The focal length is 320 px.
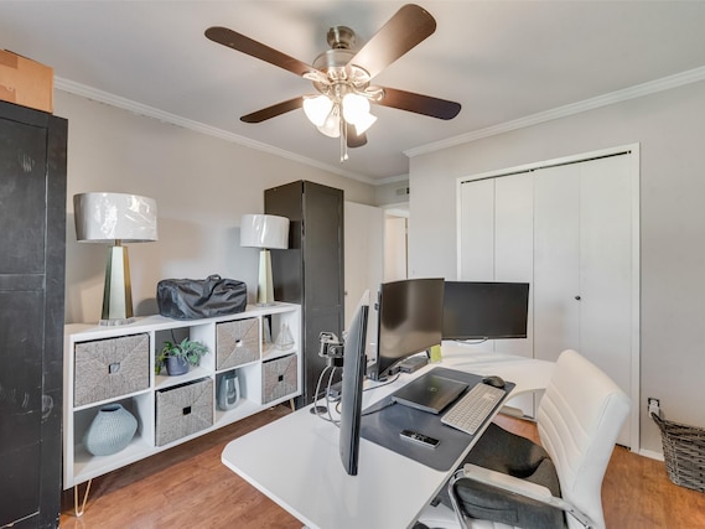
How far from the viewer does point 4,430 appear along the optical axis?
1395 millimetres

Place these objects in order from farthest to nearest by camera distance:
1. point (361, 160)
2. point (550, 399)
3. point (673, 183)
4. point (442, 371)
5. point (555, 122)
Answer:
point (361, 160) → point (555, 122) → point (673, 183) → point (442, 371) → point (550, 399)

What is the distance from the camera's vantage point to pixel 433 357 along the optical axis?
5.99ft

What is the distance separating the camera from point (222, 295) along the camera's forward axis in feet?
7.29

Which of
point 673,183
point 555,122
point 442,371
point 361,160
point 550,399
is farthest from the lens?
point 361,160

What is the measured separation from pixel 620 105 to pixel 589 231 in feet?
2.92

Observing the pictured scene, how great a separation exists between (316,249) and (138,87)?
170 centimetres

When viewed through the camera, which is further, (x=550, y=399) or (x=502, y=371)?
(x=502, y=371)

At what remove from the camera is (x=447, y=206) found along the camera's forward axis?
3066 millimetres

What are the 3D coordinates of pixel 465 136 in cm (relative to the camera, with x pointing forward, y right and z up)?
(289, 104, 117)

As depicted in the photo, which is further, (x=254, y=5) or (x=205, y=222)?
(x=205, y=222)

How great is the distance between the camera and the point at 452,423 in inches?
44.8

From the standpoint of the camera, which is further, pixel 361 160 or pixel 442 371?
pixel 361 160

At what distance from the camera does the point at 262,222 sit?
2624 mm

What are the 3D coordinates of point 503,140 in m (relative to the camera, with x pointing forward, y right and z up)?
(2.73, 1.32, 1.08)

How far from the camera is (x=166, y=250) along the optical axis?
251cm

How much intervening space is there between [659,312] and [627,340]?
0.26 m

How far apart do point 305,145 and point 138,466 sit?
2852 millimetres

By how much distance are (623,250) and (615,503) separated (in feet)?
5.09

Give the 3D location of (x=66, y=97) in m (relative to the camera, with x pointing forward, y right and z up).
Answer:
(2.06, -1.81, 1.06)

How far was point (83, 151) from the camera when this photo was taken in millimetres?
2131

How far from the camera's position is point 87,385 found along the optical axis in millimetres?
1691

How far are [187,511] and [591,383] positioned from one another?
79.2 inches
